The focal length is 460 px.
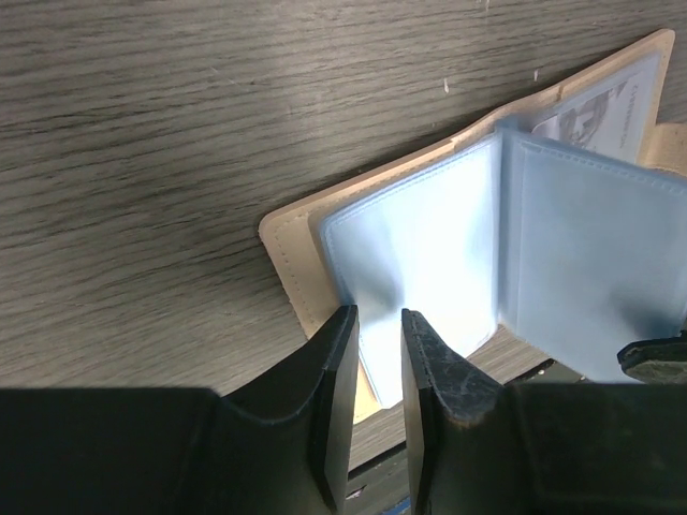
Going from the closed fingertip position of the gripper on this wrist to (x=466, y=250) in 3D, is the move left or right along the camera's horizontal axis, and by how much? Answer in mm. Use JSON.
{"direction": "right", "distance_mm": 32}

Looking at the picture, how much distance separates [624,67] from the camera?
0.486ft

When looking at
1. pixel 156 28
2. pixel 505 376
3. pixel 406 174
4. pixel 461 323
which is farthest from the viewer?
pixel 505 376

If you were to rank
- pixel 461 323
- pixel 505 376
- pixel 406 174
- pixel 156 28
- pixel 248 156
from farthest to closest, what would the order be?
pixel 505 376 > pixel 461 323 > pixel 406 174 > pixel 248 156 > pixel 156 28

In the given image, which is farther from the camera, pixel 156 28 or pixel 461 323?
pixel 461 323

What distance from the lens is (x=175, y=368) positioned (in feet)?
0.44

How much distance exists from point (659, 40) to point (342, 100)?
12.5cm

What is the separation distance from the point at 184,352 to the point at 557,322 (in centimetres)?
12.5

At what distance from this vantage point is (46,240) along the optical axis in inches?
3.95

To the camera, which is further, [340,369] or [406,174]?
[406,174]

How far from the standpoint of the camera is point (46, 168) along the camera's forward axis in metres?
0.09

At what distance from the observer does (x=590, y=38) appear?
0.14m

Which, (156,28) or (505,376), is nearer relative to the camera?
(156,28)

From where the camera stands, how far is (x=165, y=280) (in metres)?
0.12

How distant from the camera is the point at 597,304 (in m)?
0.14

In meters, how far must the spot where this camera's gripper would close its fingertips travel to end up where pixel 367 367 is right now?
0.03

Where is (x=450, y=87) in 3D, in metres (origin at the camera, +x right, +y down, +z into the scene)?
(0.030, -0.047, 0.125)

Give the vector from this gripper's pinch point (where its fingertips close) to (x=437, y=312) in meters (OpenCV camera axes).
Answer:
(0.024, 0.001, 0.018)

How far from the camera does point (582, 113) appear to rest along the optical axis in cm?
14.9

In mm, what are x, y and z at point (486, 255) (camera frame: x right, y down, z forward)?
(52, -1, 164)

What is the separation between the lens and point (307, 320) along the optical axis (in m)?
0.14

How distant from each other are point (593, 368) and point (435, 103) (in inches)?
4.33

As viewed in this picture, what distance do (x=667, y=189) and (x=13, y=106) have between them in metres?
0.14

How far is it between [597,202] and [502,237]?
42mm

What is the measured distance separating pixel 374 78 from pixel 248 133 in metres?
0.03

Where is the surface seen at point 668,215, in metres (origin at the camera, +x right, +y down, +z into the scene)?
(0.082, -0.011, 0.109)

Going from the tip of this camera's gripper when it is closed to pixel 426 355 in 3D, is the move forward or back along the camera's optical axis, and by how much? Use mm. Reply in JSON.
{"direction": "back", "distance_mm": 52}
